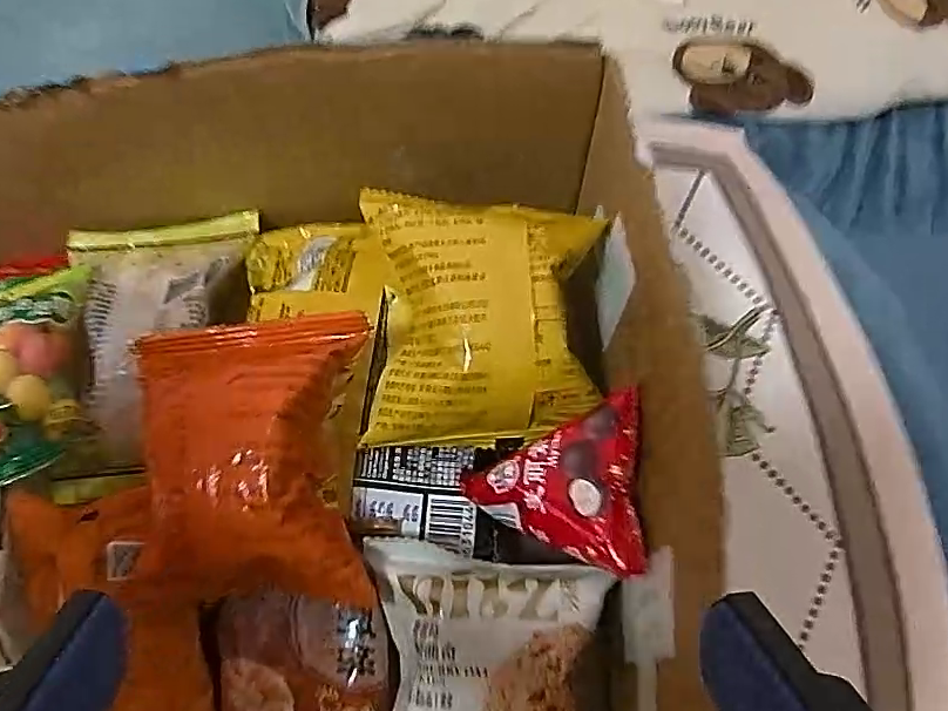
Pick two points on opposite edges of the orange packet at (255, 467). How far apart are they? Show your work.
Physical size ≈ 8.3 cm
Endpoints: (252, 324), (258, 590)
Size in pixels = √((258 - 252)² + (590 - 324)²) = 266 px
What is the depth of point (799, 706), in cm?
7.7
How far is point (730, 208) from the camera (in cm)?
33.1
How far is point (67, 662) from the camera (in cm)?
8.8
